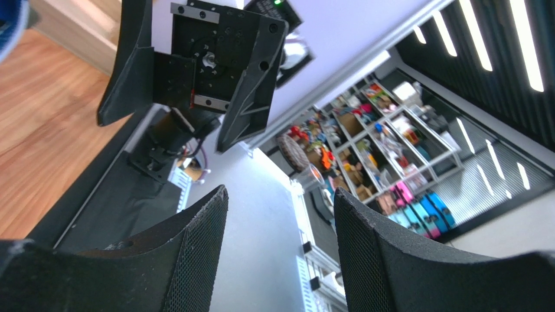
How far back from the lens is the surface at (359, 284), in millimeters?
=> 99 mm
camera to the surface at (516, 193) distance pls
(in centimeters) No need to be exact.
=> 348 cm
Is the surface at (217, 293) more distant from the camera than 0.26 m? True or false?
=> True
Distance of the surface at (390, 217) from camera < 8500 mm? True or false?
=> True
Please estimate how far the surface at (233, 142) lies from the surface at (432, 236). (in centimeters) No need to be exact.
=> 411 cm
